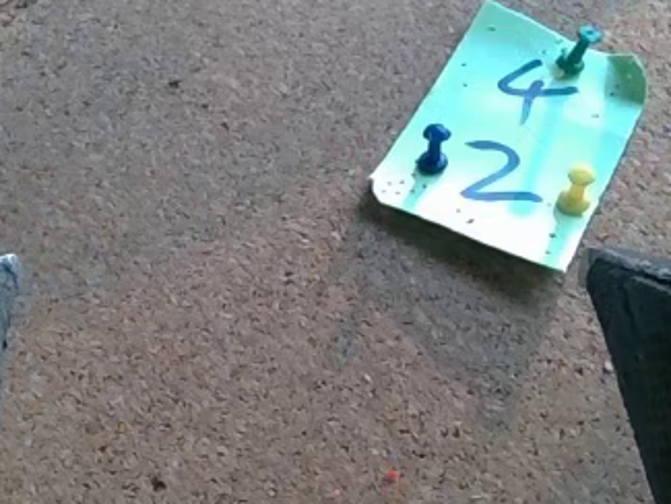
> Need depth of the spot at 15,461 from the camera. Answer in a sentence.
Seen from the camera, the spot at 15,461 lies at a depth of 16.8 centimeters.
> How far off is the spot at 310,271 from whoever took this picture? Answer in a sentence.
The photo places the spot at 310,271 at a depth of 19.5 centimeters.
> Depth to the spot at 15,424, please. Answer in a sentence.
From where the picture was taken, the spot at 15,424 is about 17.2 centimeters away.
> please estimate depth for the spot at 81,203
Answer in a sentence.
The spot at 81,203 appears at a camera distance of 20.3 centimeters.
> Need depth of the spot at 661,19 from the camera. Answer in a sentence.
Looking through the camera, the spot at 661,19 is about 24.1 centimeters away.
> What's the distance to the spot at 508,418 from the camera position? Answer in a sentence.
In this image, the depth of the spot at 508,418 is roughly 17.6 centimeters.
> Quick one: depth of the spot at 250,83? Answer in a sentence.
In this image, the depth of the spot at 250,83 is roughly 22.6 centimeters.
